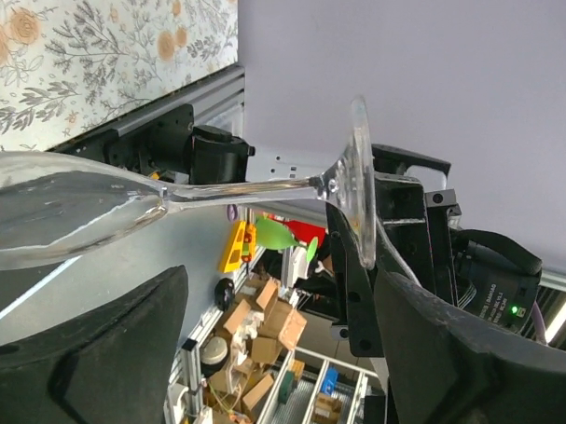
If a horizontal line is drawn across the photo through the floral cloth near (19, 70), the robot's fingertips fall below it.
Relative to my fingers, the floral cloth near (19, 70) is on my left.
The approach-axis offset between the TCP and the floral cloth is 26.4cm.
